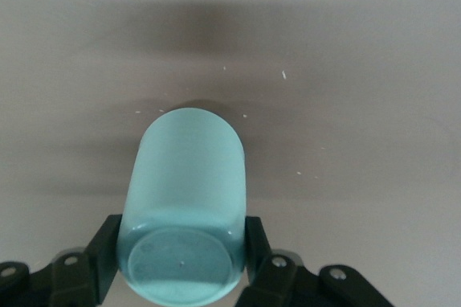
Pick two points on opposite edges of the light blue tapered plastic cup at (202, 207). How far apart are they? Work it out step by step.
Actual size ~ 5.4 cm
Edge pixels: (124, 206), (245, 208)
Apparent size = sqrt((245 - 124)**2 + (208 - 206)**2) = 121 px
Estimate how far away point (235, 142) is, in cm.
18.4
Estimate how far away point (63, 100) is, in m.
0.217
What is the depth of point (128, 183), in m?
0.244
